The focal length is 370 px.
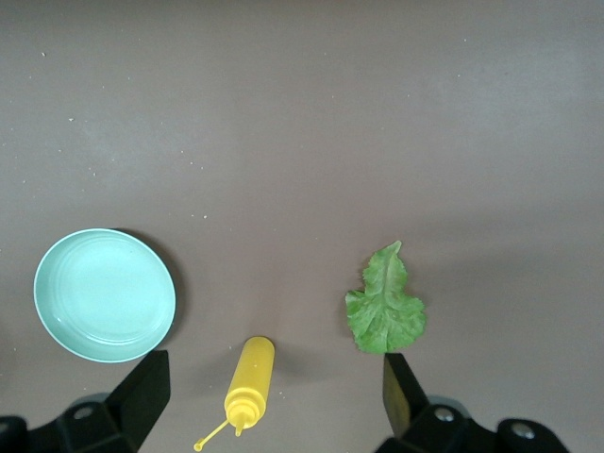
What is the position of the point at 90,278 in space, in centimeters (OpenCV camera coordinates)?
(-31.1, 7.4, 52.7)

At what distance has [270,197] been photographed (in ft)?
1.692

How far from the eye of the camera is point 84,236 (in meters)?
0.505

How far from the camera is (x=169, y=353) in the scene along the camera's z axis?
21.81 inches

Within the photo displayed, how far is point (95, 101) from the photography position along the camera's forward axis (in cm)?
49.2

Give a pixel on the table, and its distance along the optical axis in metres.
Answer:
[302, 189], 0.514 metres

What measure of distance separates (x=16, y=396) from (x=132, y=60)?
21.22 inches

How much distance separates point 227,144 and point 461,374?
49.1 cm

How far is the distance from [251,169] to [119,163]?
18.5 cm

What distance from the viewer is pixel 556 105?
49.7 cm

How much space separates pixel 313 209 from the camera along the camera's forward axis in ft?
1.703

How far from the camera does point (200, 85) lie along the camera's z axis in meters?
0.490

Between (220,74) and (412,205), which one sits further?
(412,205)

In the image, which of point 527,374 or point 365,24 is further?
point 527,374

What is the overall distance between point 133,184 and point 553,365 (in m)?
0.686

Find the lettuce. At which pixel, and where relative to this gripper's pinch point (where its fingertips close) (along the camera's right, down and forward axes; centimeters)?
[385,310], offset (12.9, 6.0, 36.9)

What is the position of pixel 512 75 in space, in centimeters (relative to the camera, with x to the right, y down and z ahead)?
(28.3, -20.8, 49.0)

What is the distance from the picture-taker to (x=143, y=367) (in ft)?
0.432

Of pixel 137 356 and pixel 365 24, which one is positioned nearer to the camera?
pixel 365 24
